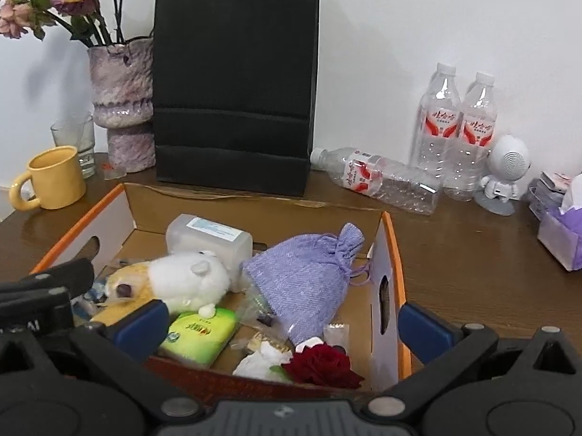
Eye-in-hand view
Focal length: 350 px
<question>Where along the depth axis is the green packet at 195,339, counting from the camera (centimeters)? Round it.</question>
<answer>27 cm.</answer>
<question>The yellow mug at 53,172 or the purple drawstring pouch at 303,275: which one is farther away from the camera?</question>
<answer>The yellow mug.</answer>
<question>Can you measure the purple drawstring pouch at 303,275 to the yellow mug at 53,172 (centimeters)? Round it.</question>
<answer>43 cm.</answer>
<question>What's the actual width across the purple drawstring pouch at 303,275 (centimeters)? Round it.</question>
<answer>8 cm.</answer>
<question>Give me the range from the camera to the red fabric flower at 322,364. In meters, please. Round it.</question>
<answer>0.25 m.</answer>
